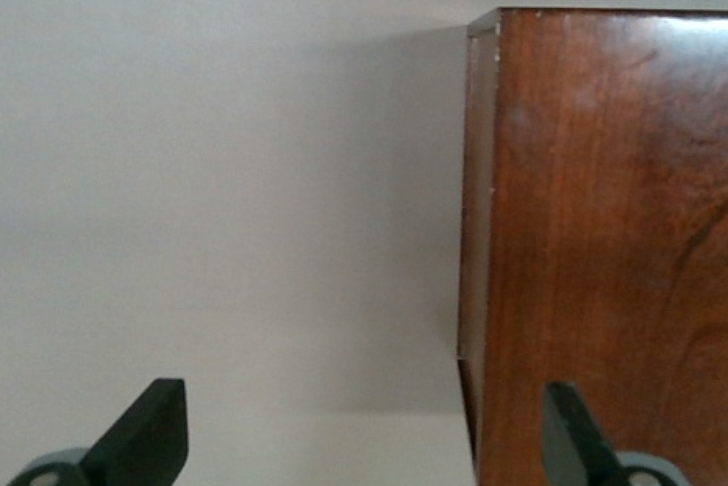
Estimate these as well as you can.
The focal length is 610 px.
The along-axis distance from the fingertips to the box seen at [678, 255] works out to 9 in.
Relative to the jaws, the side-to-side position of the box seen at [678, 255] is 7 in right.
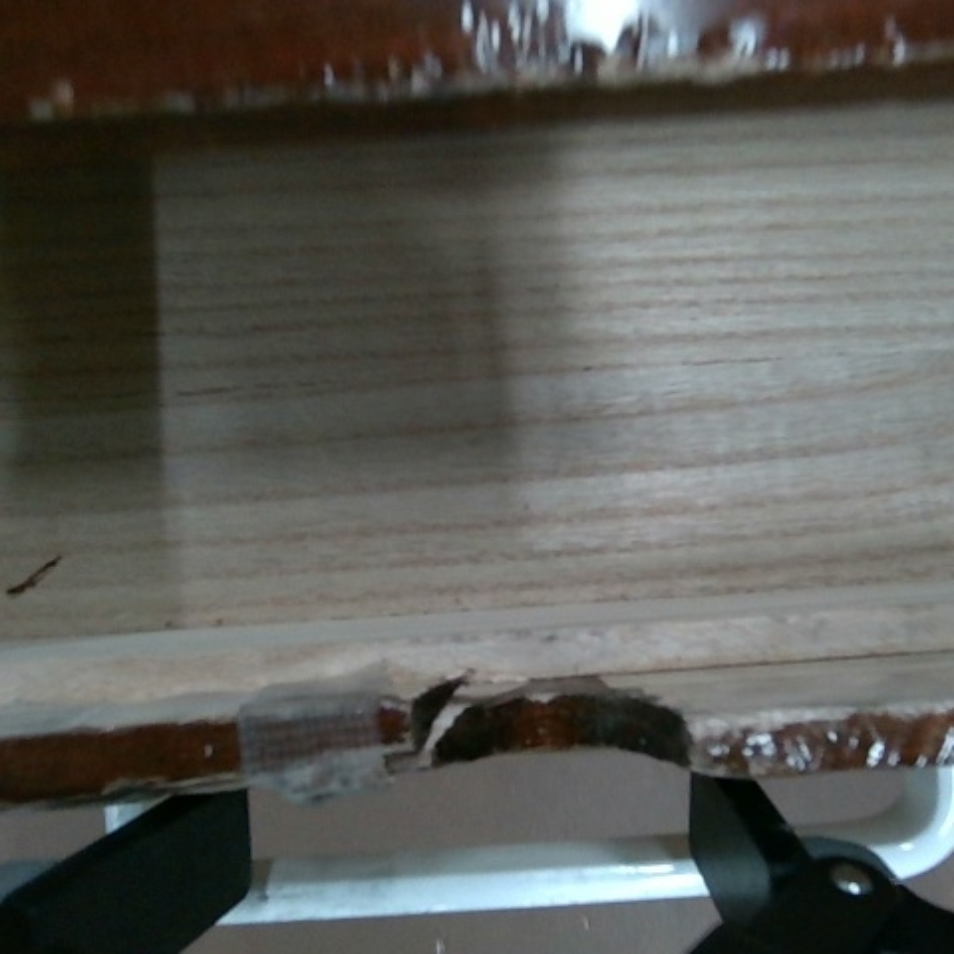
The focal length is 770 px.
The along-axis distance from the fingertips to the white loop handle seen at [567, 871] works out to 1 in.
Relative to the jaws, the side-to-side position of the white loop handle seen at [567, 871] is 1 in right.
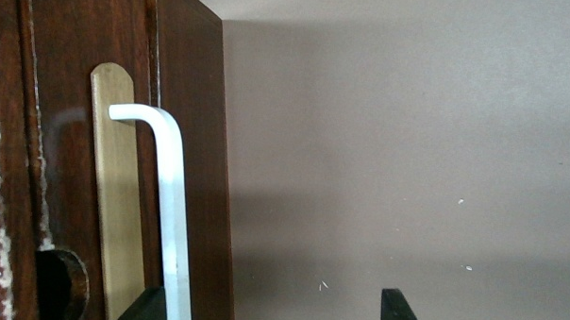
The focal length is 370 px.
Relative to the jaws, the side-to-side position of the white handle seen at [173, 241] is 2 in left.
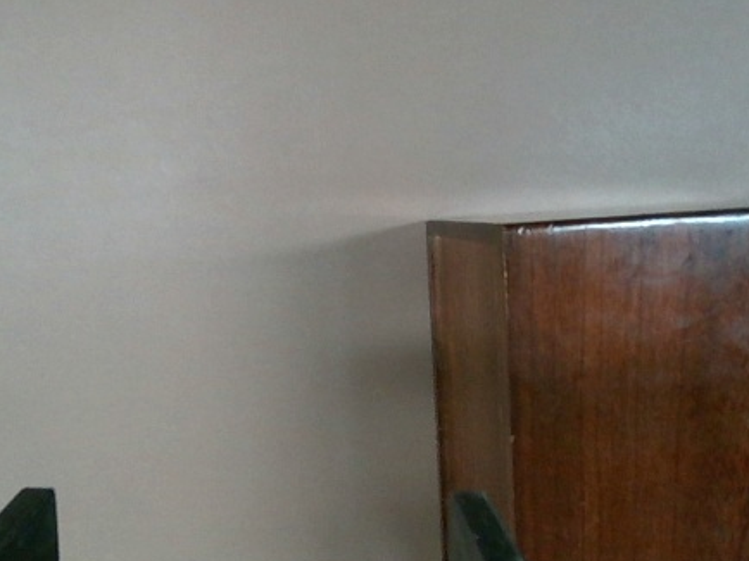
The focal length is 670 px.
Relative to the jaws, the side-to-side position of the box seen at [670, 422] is 8 in right.
